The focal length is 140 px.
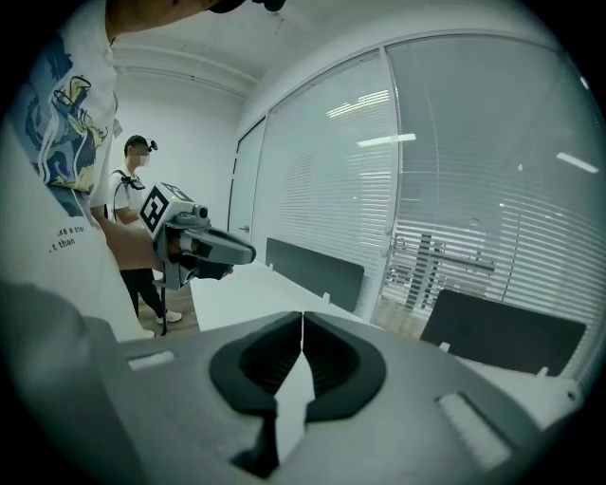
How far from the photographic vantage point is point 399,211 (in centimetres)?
53.3

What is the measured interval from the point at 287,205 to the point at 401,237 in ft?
2.51

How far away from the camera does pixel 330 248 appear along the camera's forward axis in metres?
0.77

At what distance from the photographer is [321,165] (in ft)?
2.67

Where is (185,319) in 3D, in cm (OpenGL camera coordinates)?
(-135.5, -89.2, -126.6)

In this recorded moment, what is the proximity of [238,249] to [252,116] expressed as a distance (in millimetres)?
2411

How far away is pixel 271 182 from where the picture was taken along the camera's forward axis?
1183 mm

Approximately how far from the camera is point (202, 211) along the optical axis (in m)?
0.19

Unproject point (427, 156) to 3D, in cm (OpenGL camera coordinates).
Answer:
(52.0, 36.0, -42.9)

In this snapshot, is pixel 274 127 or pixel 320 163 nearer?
pixel 320 163

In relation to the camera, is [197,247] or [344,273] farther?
[344,273]

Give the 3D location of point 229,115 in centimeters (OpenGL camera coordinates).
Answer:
(-127.8, 221.3, -183.3)

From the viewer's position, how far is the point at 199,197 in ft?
6.02

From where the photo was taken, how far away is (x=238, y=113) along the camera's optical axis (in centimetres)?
191.0

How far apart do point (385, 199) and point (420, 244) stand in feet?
0.79

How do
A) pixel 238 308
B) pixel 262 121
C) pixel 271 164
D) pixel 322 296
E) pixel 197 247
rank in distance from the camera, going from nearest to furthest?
pixel 197 247 < pixel 238 308 < pixel 322 296 < pixel 271 164 < pixel 262 121

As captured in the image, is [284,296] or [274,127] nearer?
[284,296]

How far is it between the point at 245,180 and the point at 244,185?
6.1cm

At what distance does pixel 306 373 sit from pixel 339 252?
0.55 m

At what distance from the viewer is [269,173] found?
121.6cm

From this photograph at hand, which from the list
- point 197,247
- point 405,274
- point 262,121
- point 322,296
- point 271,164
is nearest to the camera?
point 197,247

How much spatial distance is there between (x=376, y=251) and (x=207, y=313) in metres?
0.80

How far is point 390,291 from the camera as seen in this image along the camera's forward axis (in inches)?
21.65
